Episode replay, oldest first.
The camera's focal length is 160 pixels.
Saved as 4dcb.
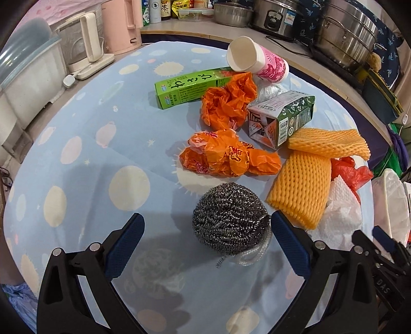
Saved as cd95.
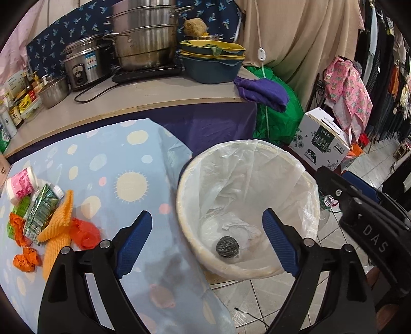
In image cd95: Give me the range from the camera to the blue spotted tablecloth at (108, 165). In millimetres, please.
About 283 millimetres from the camera.
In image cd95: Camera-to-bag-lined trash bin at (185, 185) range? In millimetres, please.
It's roughly 244 millimetres from the lens.
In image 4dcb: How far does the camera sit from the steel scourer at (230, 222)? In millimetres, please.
100 millimetres from the camera.
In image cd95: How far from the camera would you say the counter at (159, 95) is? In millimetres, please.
That's 421 millimetres.
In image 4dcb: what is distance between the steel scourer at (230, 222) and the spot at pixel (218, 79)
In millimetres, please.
It comes to 187 millimetres.
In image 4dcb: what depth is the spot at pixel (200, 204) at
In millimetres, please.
Roughly 114 millimetres from the viewpoint.
